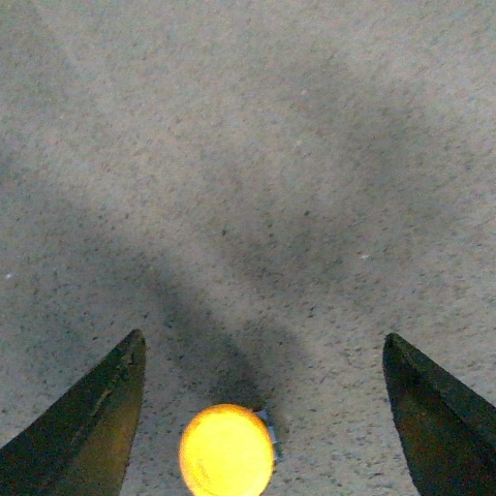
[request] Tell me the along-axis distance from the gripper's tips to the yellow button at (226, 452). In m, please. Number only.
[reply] 0.029
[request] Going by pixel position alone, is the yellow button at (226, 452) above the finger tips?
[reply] no
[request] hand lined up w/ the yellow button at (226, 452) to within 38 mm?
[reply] no
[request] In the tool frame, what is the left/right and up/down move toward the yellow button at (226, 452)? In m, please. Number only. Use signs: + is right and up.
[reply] (-0.010, -0.086)
